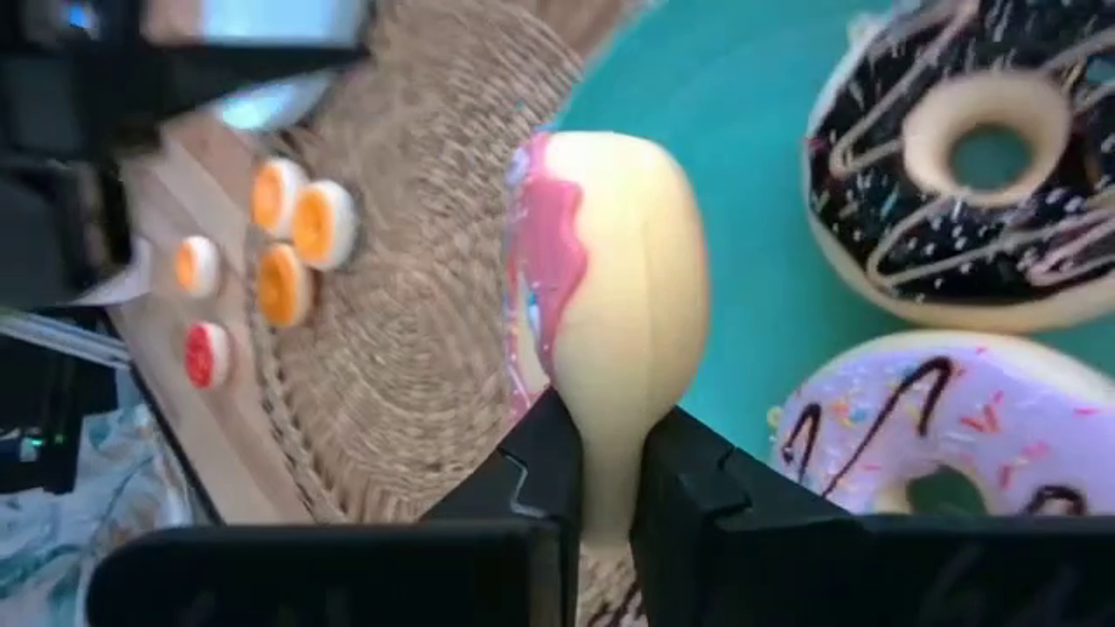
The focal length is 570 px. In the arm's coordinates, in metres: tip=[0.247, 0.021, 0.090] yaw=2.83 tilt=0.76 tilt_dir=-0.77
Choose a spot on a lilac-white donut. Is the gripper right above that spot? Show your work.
Lilac-white donut: pixel (950, 443)
Spot straight below the gripper: (771, 359)
Gap right in the picture ≈ 0.050 m
Gap up in the picture ≈ -0.010 m
Picture right, in the arm's axes = (cos(yaw), sin(yaw)) = (cos(2.83), sin(2.83)) = (-0.952, 0.307)
Picture up, in the arm's axes = (-sin(yaw), cos(yaw)) = (-0.307, -0.952)
Move = gap right · picture right + gap up · picture up = 0.050 · (-0.952, 0.307) + (-0.010) · (-0.307, -0.952) = (-0.045, 0.025) m
New position = tip + move = (0.247, 0.021) + (-0.045, 0.025) = (0.202, 0.046) m
Distance to move = √((-0.045)² + 0.025²) = 0.051 m
Lined up (within 0.02 m)? 0.051 ≥ 0.02, so no
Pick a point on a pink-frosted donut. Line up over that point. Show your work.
Pink-frosted donut: pixel (600, 298)
Spot straight below the gripper: (771, 359)
Gap right in the picture ≈ 0.018 m (measured parallel to the ground, though from here the point appears left of the landing spot)
Gap up in the picture ≈ 0.022 m
Picture right, in the arm's axes = (cos(yaw), sin(yaw)) = (cos(2.83), sin(2.83)) = (-0.952, 0.307)
Picture up, in the arm's axes = (-sin(yaw), cos(yaw)) = (-0.307, -0.952)
Move = gap right · picture right + gap up · picture up = 0.018 · (-0.952, 0.307) + 0.022 · (-0.307, -0.952) = (-0.024, -0.015) m
New position = tip + move = (0.247, 0.021) + (-0.024, -0.015) = (0.223, 0.006) m
Distance to move = √((-0.024)² + (-0.015)²) = 0.028 m
Lined up already (within 0.02 m)? 0.028 ≥ 0.02, so no
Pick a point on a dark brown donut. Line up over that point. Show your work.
Dark brown donut: pixel (976, 157)
Spot straight below the gripper: (771, 359)
Gap right in the picture ≈ 0.051 m
Gap up in the picture ≈ 0.053 m
Picture right, in the arm's axes = (cos(yaw), sin(yaw)) = (cos(2.83), sin(2.83)) = (-0.952, 0.307)
Picture up, in the arm's axes = (-sin(yaw), cos(yaw)) = (-0.307, -0.952)
Move = gap right · picture right + gap up · picture up = 0.051 · (-0.952, 0.307) + 0.053 · (-0.307, -0.952) = (-0.065, -0.035) m
New position = tip + move = (0.247, 0.021) + (-0.065, -0.035) = (0.182, -0.014) m
Distance to move = √((-0.065)² + (-0.035)²) = 0.074 m
Lined up already (within 0.02 m)? 0.074 ≥ 0.02, so no
